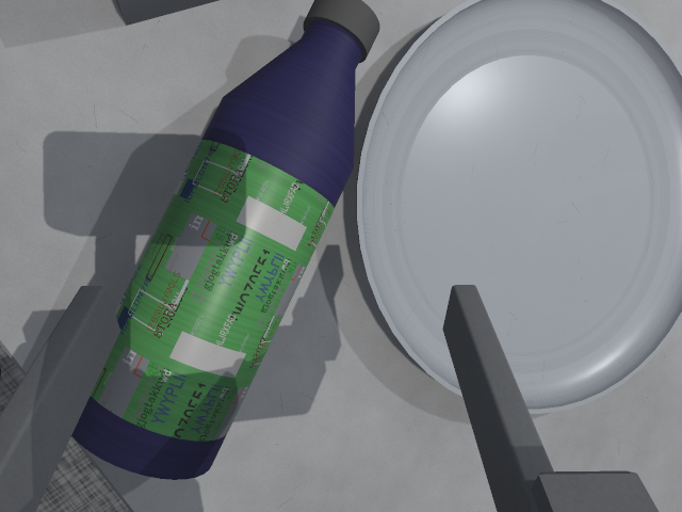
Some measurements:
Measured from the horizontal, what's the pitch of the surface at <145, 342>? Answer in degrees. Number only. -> 30
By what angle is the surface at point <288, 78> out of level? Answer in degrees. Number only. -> 37
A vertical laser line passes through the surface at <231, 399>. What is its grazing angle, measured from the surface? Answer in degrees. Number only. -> 42
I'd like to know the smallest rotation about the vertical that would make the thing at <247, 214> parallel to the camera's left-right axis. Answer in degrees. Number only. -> 63
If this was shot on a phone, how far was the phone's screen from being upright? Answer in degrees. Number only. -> 72
